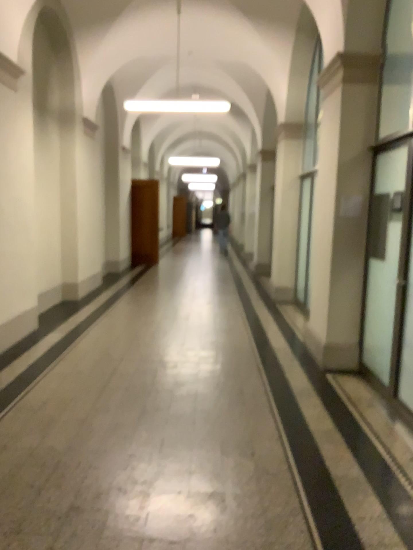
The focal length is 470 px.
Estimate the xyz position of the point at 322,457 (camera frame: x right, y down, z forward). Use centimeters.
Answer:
(73, 117, 295)

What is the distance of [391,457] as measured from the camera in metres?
2.98

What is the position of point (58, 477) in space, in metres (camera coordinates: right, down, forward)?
(-0.86, 1.17, 2.68)

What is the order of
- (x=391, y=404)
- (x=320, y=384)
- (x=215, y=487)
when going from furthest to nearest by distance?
(x=320, y=384) > (x=391, y=404) > (x=215, y=487)

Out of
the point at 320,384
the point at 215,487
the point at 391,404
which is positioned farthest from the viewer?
the point at 320,384

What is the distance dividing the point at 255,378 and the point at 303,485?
169 centimetres

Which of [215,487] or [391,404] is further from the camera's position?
[391,404]

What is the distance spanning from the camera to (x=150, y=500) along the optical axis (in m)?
2.49

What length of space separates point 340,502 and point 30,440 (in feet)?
6.45

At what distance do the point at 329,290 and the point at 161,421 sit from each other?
88.1 inches

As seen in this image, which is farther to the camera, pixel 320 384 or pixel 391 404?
pixel 320 384

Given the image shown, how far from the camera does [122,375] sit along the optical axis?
426 centimetres

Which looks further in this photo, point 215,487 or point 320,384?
point 320,384

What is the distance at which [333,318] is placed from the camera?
468 cm

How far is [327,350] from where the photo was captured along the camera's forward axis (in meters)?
4.69

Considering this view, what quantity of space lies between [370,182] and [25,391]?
3728 mm

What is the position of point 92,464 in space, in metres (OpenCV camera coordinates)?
(-0.69, 1.15, 2.81)

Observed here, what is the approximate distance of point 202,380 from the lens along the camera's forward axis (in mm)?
4223

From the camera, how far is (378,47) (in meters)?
4.36

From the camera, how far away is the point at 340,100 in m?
4.47

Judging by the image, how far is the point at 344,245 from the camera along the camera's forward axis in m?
4.59

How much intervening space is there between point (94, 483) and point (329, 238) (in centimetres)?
322

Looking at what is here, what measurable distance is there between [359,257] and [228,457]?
2.50 m
